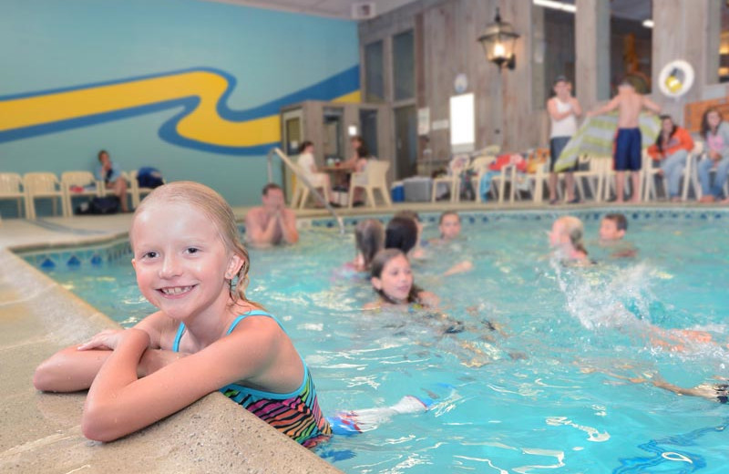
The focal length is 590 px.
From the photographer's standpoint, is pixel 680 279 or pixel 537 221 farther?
pixel 537 221

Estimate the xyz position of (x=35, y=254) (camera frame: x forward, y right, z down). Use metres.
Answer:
(4.98, -2.80, 0.15)

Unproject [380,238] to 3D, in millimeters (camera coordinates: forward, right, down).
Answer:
(4285, 116, 10)

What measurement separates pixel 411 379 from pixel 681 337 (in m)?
1.16

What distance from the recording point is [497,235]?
6.99 metres

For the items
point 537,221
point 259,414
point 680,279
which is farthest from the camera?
point 537,221

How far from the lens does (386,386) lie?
7.64ft

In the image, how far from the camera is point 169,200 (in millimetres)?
1162

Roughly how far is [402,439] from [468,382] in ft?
1.98

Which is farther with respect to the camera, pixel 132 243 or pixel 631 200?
pixel 631 200

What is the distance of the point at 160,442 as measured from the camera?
1.07 metres

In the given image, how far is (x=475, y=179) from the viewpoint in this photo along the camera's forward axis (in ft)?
36.3

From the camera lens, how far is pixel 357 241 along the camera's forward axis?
438cm

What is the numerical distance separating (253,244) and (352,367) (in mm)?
4050

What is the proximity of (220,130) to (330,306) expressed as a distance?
10067mm

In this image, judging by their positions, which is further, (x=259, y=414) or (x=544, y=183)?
(x=544, y=183)

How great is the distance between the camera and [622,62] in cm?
1602

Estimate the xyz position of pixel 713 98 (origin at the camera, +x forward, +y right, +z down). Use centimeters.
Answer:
(861, 512, -203)

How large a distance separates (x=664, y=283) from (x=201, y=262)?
3737 mm

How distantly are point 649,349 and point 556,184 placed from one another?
281 inches

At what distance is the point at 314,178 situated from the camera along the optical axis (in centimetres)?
1031

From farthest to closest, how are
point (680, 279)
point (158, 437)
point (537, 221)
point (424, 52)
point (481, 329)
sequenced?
point (424, 52)
point (537, 221)
point (680, 279)
point (481, 329)
point (158, 437)

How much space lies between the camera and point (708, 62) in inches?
343
